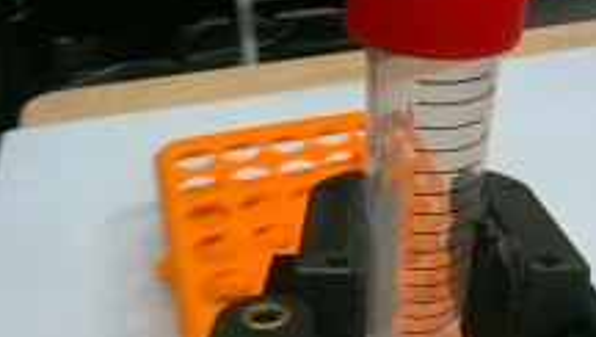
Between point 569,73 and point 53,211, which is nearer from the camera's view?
point 53,211

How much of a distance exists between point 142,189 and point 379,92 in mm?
303

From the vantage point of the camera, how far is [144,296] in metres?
0.284

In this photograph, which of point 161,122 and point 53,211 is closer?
point 53,211

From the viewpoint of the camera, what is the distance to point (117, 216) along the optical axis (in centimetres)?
33.5

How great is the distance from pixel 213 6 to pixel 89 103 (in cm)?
171.0

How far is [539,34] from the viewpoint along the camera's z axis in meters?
0.578

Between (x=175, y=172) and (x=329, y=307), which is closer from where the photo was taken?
(x=329, y=307)

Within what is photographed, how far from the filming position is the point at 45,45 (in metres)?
1.892

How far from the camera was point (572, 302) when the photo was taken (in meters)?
0.071

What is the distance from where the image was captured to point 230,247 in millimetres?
238

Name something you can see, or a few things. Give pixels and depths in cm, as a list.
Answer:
- tube (431, 214): 7.4 cm
- orange rack (244, 203): 26.3 cm

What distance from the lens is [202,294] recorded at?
0.216 meters

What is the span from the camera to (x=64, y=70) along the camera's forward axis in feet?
6.502

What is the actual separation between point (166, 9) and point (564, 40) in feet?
4.298

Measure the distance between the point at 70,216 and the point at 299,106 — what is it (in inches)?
6.70

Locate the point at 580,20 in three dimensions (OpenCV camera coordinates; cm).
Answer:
(108.8, -56.8, 223.3)

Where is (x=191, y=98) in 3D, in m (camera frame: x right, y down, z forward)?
(-0.081, -0.054, 0.484)
